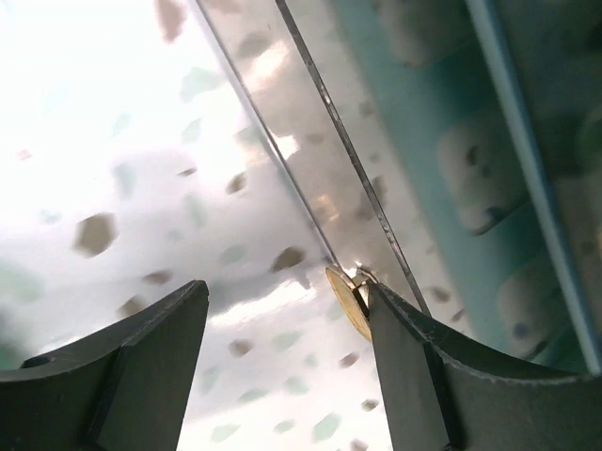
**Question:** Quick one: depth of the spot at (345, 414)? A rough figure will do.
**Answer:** Somewhere near 22 cm.

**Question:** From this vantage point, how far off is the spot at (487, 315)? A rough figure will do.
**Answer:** Depth: 25 cm.

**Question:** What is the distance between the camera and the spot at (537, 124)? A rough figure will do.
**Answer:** Around 13 cm.

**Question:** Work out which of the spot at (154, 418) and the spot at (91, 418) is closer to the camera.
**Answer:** Closer: the spot at (91, 418)

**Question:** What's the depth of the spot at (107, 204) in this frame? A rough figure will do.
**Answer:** Maybe 16 cm.

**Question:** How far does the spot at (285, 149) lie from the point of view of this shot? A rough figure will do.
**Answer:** Roughly 19 cm.

